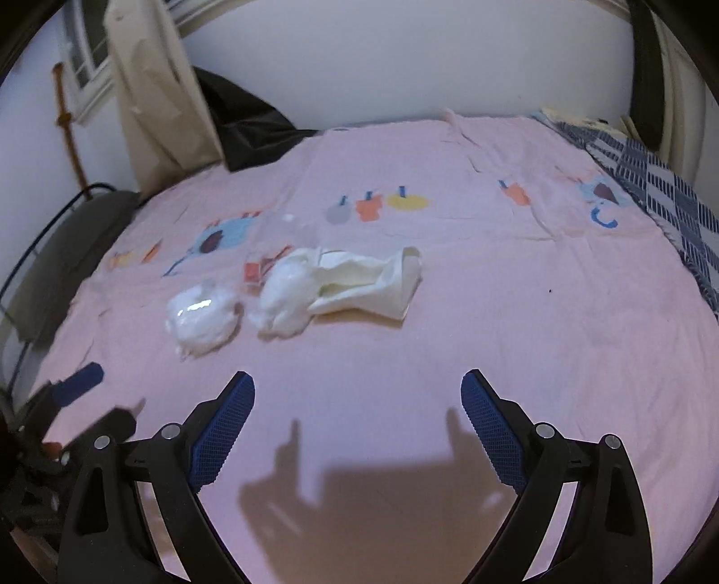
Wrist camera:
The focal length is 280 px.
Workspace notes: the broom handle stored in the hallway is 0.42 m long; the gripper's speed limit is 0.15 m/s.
Q1. Guess how far the point at 358,196 is from the lens. Measure in cm.
A1. about 34.2 cm

Q2. Does the camera see the white wad located at 202,316 at a greater distance than the beige curtain located at 157,103? Return a boolean.
A2. false

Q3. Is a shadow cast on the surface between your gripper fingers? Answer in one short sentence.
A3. Yes, a dark shadow falls on the surface between my fingers.

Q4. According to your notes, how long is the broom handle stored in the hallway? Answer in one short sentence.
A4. The broom handle is 0.42 m long.

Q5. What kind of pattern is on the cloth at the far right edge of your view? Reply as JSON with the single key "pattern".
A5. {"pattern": "checked"}

Q6. Based on this photo, what's the distance between the point at 387,390 and the white wad located at 202,316, in cm?
A6. about 15.7 cm

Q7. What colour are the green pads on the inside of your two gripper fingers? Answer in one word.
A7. Blue

Q8. does the spot located at 287,234 sit closer to the lens than the wrapper located at 372,279 does
Return a boolean.
A8. false

